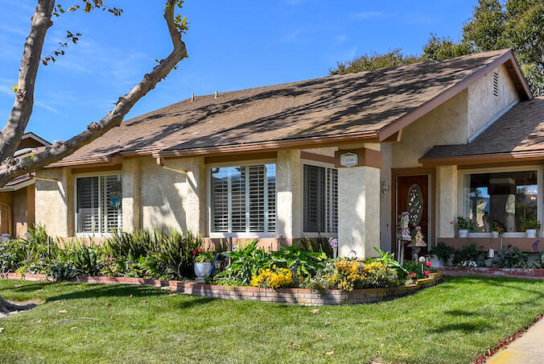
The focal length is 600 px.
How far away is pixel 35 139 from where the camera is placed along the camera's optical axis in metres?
29.5

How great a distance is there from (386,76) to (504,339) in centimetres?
1040

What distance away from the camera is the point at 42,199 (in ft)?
59.5

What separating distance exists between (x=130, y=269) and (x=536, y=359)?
927cm

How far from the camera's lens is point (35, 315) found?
32.4ft

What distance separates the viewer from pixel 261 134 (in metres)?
12.8

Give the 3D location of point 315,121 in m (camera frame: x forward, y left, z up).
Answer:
(12.73, -0.94, 1.27)

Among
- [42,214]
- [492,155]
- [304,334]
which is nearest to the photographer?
[304,334]

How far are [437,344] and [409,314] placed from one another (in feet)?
5.34

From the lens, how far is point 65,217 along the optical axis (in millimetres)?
17449

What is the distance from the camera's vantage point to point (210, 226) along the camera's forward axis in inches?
571

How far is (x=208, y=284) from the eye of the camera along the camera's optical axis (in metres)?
11.0

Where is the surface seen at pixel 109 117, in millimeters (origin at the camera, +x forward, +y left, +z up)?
(10982, 2776, 1094)

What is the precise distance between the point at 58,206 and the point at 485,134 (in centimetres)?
1185

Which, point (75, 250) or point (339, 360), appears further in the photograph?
point (75, 250)

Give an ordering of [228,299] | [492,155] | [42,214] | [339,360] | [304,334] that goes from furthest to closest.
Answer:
1. [42,214]
2. [492,155]
3. [228,299]
4. [304,334]
5. [339,360]

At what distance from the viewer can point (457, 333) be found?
23.2ft

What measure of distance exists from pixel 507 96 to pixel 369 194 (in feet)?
26.7

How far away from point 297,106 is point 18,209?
615 inches

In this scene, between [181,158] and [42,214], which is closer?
[181,158]

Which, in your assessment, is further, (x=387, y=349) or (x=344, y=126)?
(x=344, y=126)

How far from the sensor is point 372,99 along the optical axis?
13.4m

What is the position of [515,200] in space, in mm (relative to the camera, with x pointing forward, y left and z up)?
(13595, -5738, -413)
